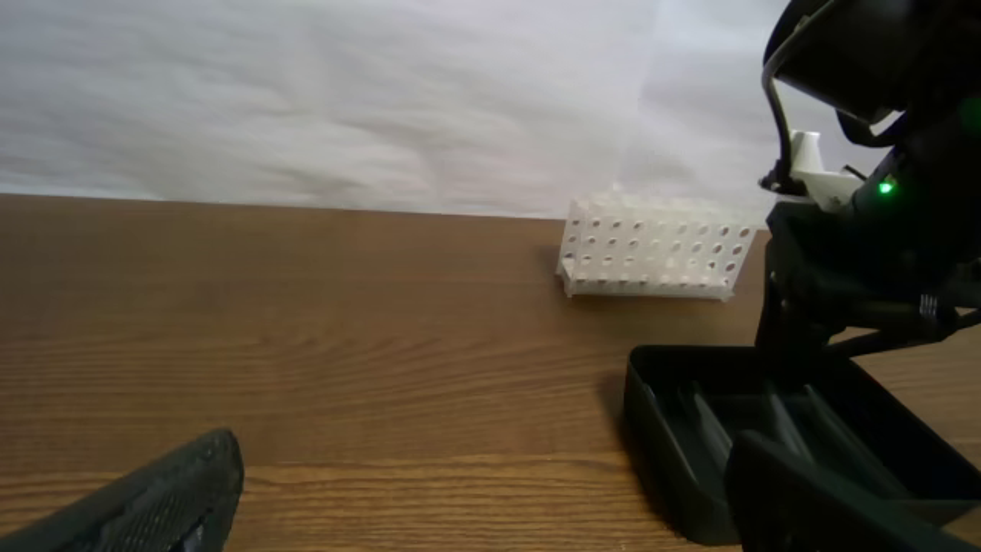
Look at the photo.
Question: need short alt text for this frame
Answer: A black robot arm reaches over a black bin on a table, with a white perforated rack behind it.

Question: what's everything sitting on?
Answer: A brown wood-grain tabletop

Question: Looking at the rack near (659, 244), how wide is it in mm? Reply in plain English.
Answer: About 98 mm across.

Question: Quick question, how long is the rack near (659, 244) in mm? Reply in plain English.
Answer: around 189 mm

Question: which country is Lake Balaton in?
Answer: Lake Balaton is in Hungary.

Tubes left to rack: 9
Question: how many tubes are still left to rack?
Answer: 9 tubes

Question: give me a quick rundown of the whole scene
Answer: A dark robot arm with a small green light is at the right, over a black open bin holding some long, thin translucent items. A white rack full of holes stands behind the bin on a wooden table, with a white sheet as the backdrop. The dark gripper fingers show at the bottom, and the left side of the table is mostly clear.

